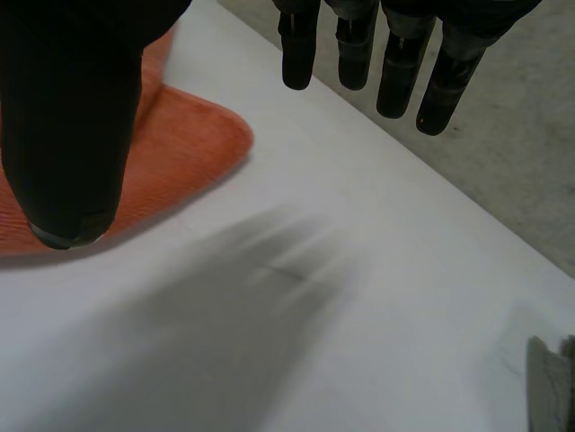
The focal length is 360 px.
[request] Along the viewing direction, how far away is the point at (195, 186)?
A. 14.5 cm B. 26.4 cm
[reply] B
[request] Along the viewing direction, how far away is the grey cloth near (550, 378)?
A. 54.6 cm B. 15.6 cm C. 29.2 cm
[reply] C
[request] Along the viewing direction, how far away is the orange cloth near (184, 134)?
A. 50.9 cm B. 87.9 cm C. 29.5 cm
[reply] C
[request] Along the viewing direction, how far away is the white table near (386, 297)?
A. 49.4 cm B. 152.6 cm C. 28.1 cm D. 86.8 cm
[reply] C
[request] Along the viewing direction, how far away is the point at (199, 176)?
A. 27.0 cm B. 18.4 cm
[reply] A
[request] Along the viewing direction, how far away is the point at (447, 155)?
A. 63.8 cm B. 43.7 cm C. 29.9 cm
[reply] A
